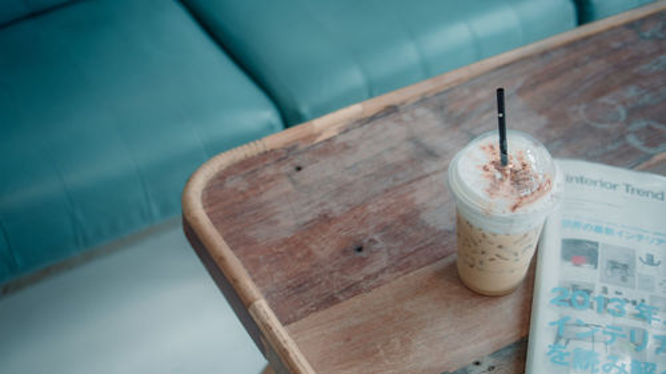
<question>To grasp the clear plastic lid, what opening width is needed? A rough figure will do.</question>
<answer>~10cm</answer>
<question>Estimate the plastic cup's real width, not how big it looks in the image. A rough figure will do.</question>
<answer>~8cm</answer>
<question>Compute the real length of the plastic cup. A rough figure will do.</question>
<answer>~15cm</answer>
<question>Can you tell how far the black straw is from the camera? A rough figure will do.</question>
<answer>~83cm</answer>
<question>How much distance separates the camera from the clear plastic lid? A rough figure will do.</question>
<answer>~82cm</answer>
